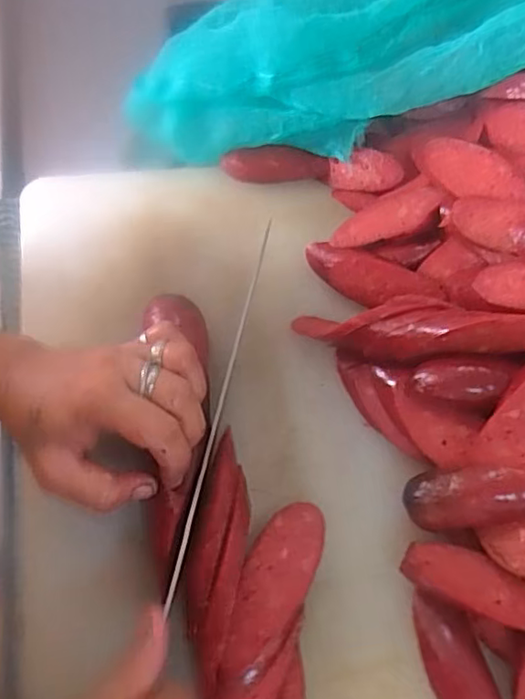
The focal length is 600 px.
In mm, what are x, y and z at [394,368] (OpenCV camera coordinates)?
(89, 11, 399)

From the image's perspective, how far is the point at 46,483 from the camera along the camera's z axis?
315 mm

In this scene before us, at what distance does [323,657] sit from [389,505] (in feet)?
0.293

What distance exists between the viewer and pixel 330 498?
37.4 cm

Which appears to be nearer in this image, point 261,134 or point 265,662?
point 265,662

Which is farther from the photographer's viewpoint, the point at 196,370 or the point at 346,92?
the point at 346,92

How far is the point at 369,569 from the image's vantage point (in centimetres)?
36.2

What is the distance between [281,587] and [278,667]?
36 mm

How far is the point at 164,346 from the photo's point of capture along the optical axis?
32.9 cm

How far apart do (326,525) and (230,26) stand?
1.165 ft

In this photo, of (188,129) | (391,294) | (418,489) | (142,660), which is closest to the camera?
(142,660)

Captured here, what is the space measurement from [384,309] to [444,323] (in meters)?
0.038

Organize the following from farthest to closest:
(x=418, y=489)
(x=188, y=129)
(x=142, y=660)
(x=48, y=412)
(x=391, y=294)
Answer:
(x=188, y=129) > (x=391, y=294) > (x=418, y=489) > (x=48, y=412) > (x=142, y=660)

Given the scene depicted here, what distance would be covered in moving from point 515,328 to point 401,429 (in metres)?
0.095

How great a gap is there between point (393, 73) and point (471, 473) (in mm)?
283

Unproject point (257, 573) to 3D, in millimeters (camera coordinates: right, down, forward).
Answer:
(-2, 119, 340)

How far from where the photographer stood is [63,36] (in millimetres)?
1394

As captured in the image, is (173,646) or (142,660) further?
(173,646)

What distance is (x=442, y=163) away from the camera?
1.406 ft

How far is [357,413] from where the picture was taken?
0.400m

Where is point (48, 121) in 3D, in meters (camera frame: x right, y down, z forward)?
(-0.607, -0.654, 1.656)

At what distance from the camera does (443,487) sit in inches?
14.02

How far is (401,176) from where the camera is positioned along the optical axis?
18.40 inches
